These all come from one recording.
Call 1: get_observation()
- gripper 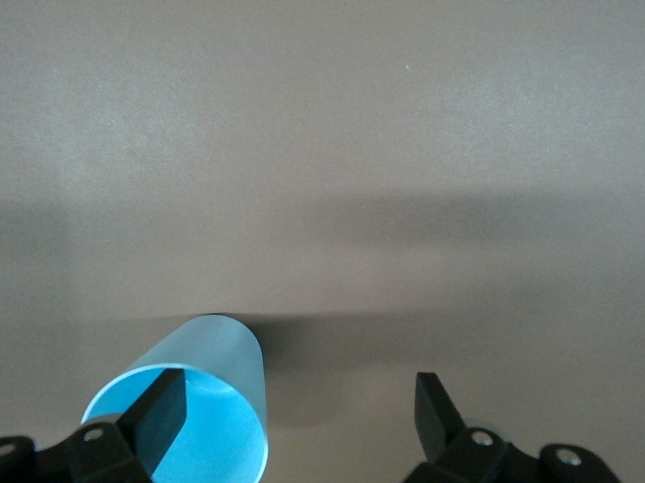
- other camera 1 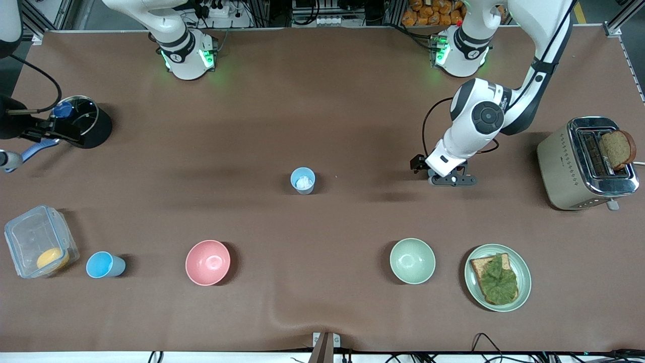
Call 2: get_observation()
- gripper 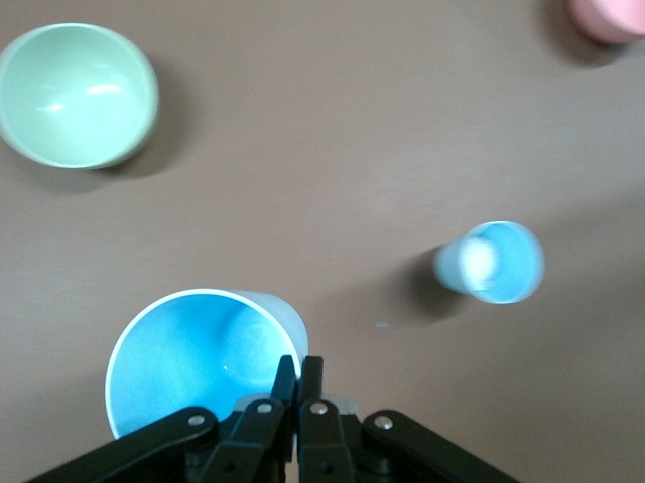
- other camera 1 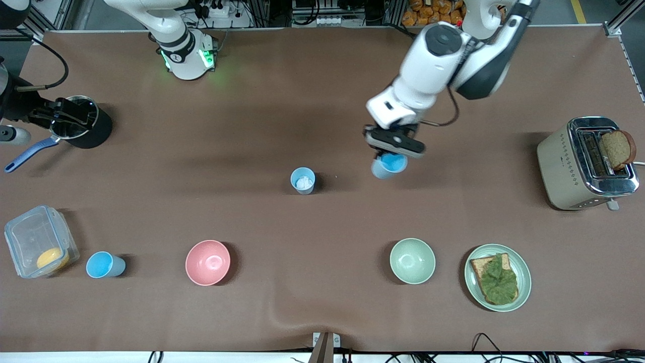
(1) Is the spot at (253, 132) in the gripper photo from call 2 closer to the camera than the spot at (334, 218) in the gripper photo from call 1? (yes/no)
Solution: no
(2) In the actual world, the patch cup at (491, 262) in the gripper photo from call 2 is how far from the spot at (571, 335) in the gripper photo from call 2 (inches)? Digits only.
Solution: 5.8
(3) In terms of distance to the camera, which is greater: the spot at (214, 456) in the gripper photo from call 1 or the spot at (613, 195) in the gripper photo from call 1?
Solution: spot at (613, 195) in the gripper photo from call 1
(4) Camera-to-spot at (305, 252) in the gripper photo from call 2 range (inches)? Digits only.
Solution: 16.5
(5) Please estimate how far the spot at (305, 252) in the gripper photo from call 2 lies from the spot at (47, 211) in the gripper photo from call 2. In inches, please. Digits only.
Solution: 10.3
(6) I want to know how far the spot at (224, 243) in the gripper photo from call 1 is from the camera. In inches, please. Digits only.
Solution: 9.1
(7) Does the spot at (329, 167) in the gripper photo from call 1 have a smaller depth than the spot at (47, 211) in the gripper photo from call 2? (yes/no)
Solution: yes
